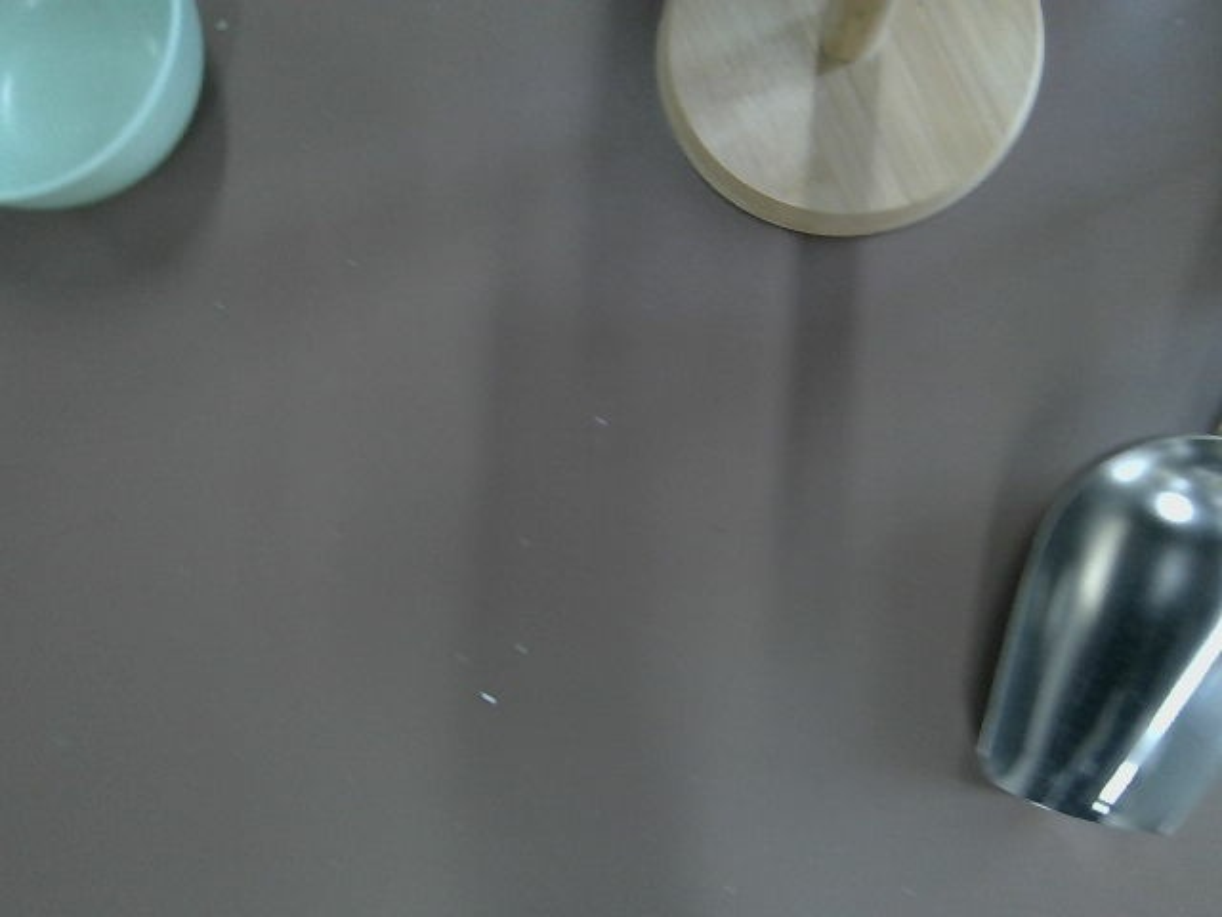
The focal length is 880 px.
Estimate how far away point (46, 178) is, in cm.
36.4
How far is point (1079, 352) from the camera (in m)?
0.339
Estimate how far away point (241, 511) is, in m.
0.363
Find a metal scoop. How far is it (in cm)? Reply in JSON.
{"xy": [1108, 640], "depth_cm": 30.5}
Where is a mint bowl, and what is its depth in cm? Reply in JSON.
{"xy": [86, 98], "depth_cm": 37.5}
